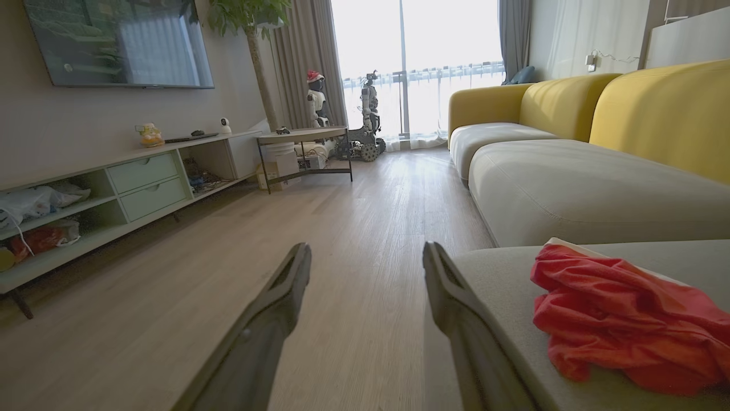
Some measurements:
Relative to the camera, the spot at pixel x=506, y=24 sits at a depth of 3.3 m.
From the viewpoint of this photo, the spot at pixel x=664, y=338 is 0.2 m away.
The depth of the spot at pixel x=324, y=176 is 2.8 m.
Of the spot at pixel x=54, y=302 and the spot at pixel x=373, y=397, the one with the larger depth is the spot at pixel x=54, y=302.
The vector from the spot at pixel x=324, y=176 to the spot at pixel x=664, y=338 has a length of 2.7 m.
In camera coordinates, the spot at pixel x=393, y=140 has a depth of 3.9 m.
